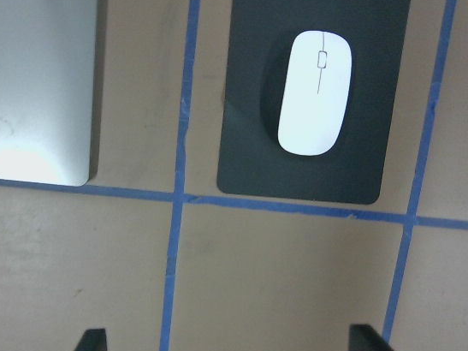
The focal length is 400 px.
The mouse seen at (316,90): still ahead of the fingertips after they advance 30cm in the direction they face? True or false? False.
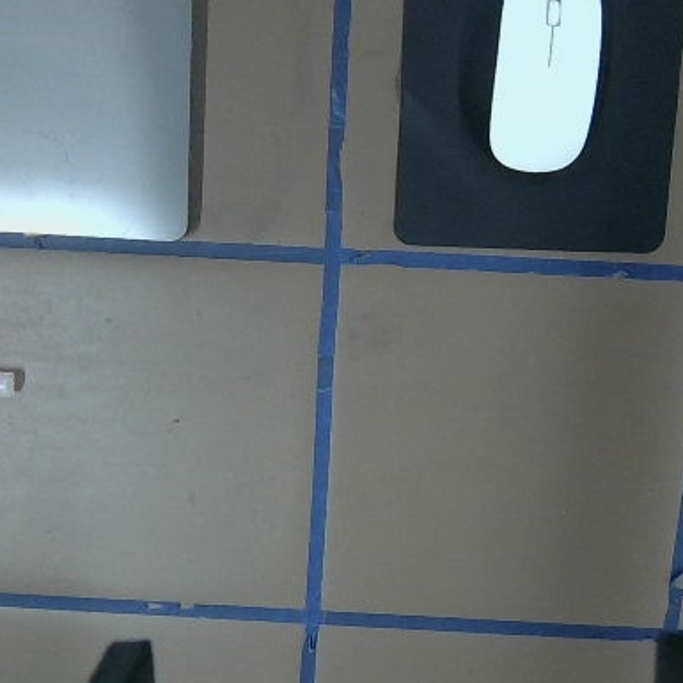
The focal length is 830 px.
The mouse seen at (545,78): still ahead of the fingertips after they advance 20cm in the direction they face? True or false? True.
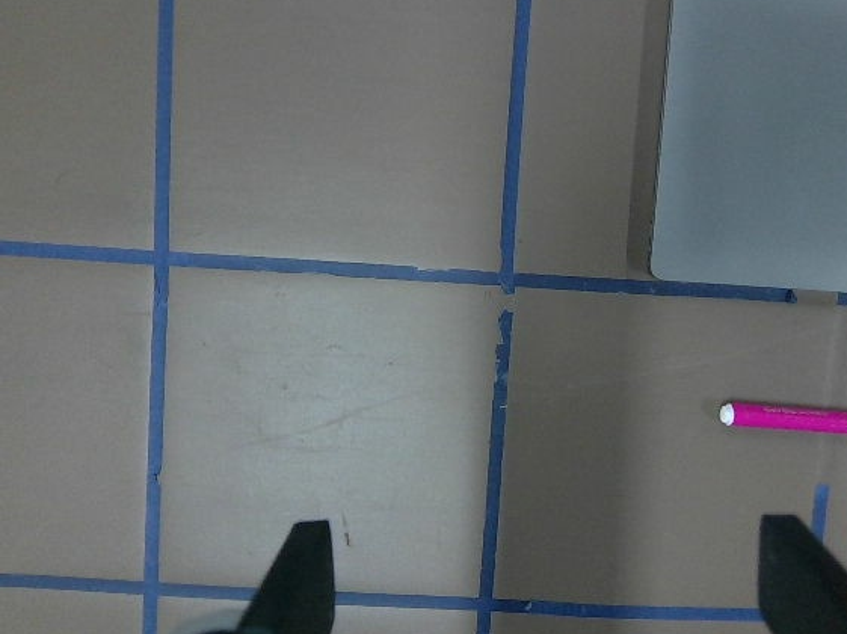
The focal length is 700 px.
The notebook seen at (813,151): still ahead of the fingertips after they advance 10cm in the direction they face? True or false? True.
